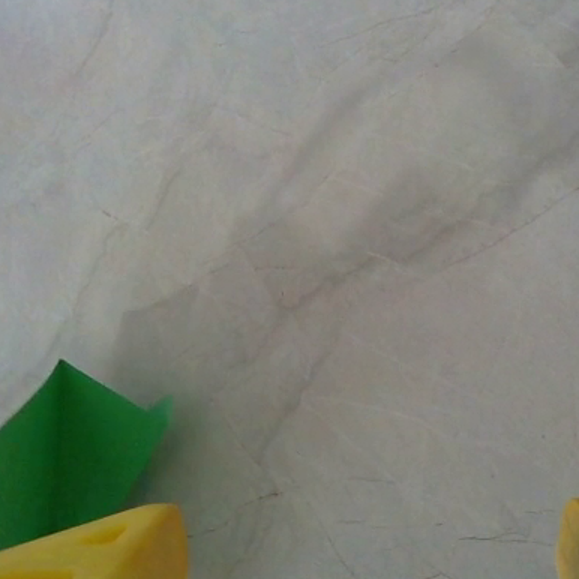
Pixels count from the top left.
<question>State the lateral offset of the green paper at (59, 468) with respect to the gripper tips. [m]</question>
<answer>0.156 left</answer>
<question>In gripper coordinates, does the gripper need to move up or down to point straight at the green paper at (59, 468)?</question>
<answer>down</answer>
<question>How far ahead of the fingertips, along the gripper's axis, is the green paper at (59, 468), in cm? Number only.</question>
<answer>16.4</answer>
